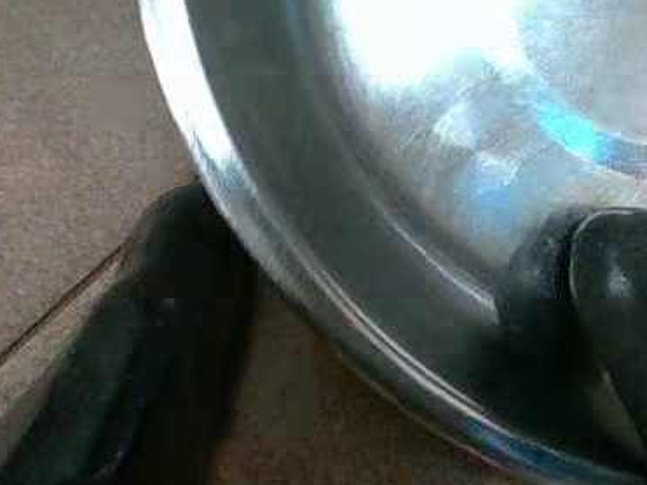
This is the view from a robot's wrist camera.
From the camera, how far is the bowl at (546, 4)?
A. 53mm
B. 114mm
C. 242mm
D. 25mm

B.

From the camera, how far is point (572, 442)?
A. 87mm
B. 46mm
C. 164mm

A.

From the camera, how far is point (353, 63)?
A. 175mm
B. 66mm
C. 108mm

C.

